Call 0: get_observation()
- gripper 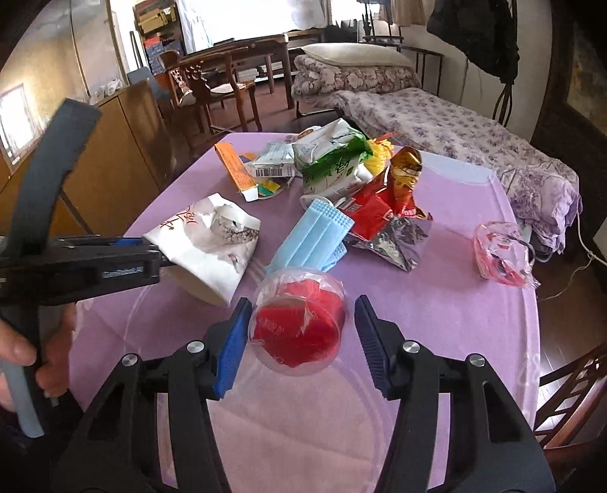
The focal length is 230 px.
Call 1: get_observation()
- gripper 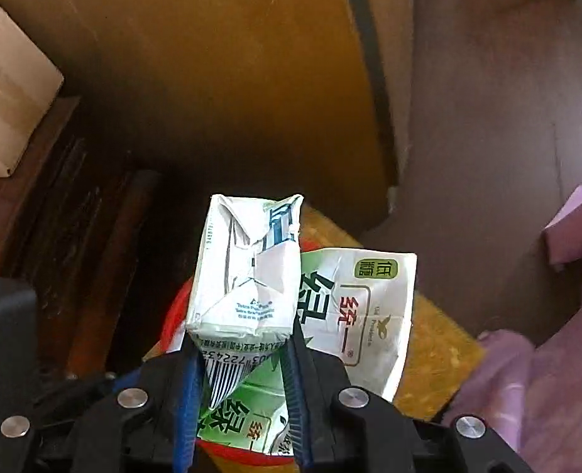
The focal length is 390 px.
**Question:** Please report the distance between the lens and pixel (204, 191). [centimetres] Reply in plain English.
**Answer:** Depth: 82.2 cm.

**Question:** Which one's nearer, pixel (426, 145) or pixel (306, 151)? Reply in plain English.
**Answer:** Pixel (306, 151), it seems.

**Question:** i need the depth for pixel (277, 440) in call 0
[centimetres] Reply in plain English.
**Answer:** I'd say 11.0 cm.

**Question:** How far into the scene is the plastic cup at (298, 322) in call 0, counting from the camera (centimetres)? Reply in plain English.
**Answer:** The plastic cup at (298, 322) in call 0 sits about 10.2 cm away.

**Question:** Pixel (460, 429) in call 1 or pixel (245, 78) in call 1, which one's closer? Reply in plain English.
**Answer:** Pixel (460, 429) in call 1 is closest.

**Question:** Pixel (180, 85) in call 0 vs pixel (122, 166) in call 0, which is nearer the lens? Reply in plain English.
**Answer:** The closer one is pixel (122, 166) in call 0.

